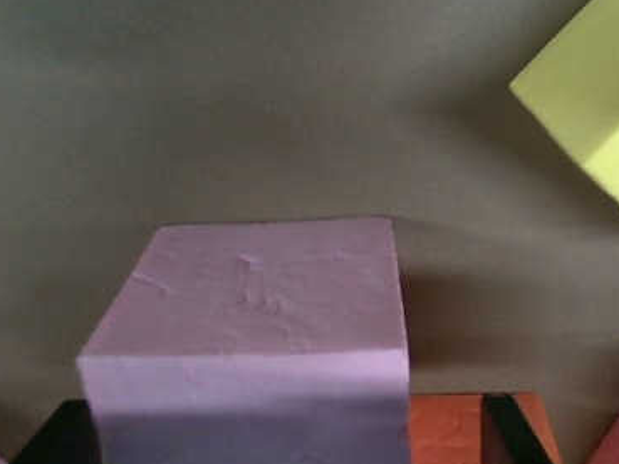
Is a leftward move in the image the correct choice for getting from the pink cube at pixel <247, 386> to the orange cube at pixel <447, 461>? -> No
Suppose the image is rotated so its left edge becomes the top edge. Would the pink cube at pixel <247, 386> be above or below the orange cube at pixel <447, 461>? -> Above
